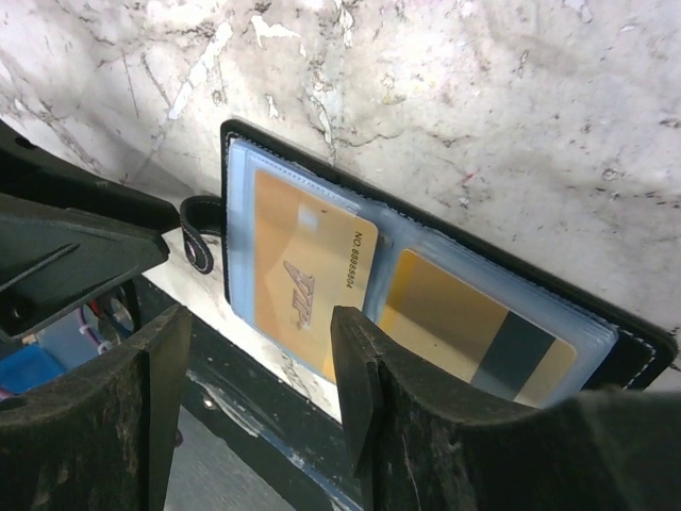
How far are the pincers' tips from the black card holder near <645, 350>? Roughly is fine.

0.10 meters.

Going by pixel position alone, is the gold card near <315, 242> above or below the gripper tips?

Above.

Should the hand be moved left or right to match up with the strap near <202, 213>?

Left.

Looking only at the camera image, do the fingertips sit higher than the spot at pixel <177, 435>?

Yes.

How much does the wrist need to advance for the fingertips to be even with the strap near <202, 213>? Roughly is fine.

0.07 meters.

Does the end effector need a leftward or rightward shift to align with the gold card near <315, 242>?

Right.

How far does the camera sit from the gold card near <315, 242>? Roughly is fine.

0.17 meters.

